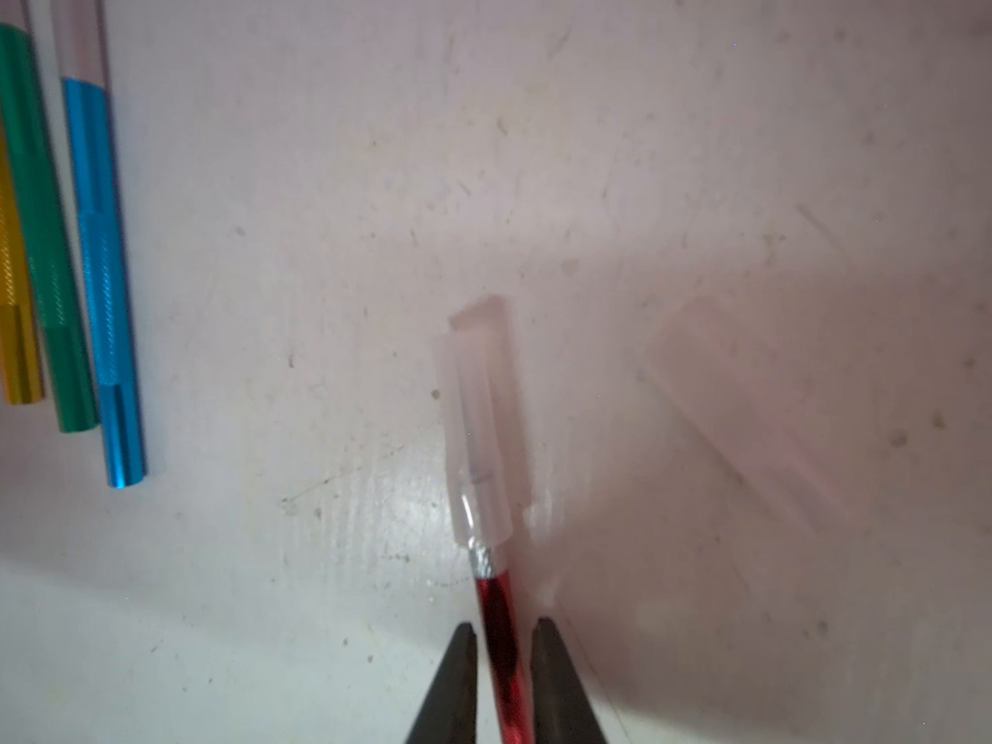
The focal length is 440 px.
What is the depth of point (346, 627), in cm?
11.7
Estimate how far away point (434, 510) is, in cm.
10.3
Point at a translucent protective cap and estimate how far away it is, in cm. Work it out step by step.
Location: (475, 466)
Endpoints: (454, 331), (485, 547)
Apparent size = sqrt((485 - 454)^2 + (547 - 331)^2) = 218 px
Real size ≈ 4.6 cm
Depth = focal length * real size / apparent size = 440 * 4.6 / 218 = 9.3 cm
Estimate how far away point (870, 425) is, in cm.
7.8
